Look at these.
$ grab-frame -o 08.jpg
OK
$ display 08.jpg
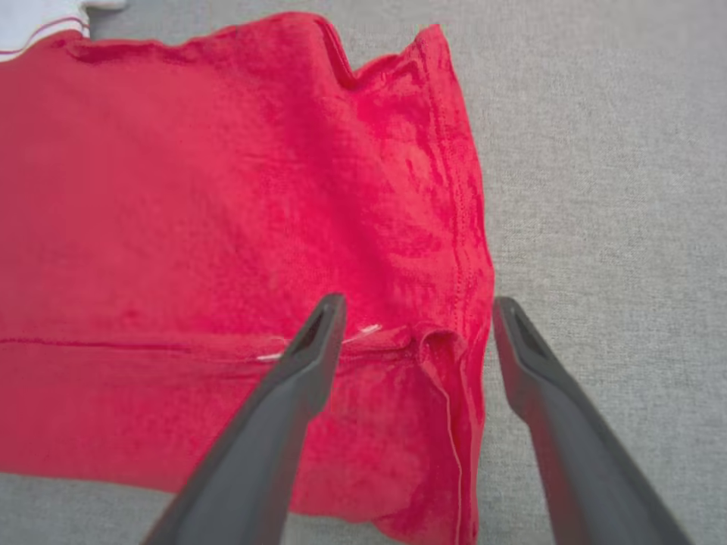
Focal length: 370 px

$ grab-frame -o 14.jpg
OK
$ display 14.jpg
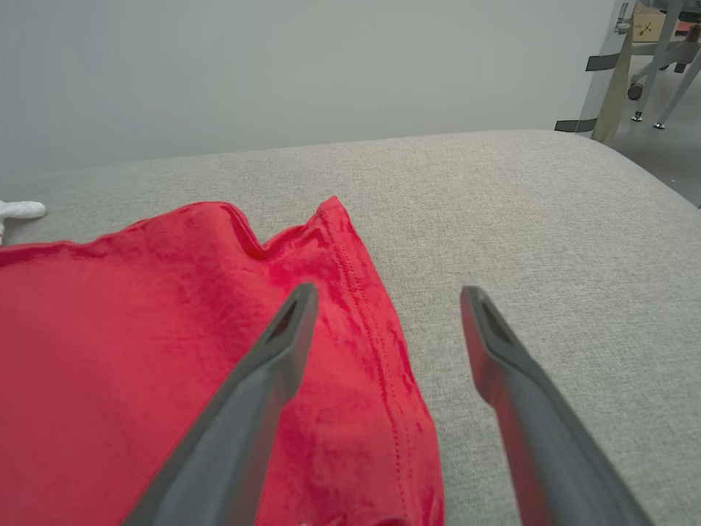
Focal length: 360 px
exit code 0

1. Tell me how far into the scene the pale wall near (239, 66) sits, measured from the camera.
The photo places the pale wall near (239, 66) at a depth of 513 mm.
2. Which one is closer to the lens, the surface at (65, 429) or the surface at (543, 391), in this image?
Between the surface at (65, 429) and the surface at (543, 391), the one that comes first in depth is the surface at (543, 391).
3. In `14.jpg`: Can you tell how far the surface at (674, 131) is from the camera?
Measured from the camera, the surface at (674, 131) is 1241 mm away.
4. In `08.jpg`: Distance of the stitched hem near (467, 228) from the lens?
The photo places the stitched hem near (467, 228) at a depth of 177 mm.
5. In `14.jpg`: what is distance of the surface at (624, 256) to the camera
Measured from the camera, the surface at (624, 256) is 217 mm away.
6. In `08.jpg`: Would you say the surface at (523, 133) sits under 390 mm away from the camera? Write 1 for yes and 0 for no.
1
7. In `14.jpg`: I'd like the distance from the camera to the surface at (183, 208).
Relative to the camera, the surface at (183, 208) sits at a depth of 220 mm.
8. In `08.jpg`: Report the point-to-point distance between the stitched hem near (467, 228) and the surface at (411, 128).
Measured in 3D, the distance from the stitched hem near (467, 228) to the surface at (411, 128) is 66 mm.
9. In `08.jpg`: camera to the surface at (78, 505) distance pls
The camera depth at the surface at (78, 505) is 168 mm.
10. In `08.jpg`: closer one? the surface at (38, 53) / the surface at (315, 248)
Out of the surface at (38, 53) and the surface at (315, 248), closest to the camera is the surface at (315, 248).
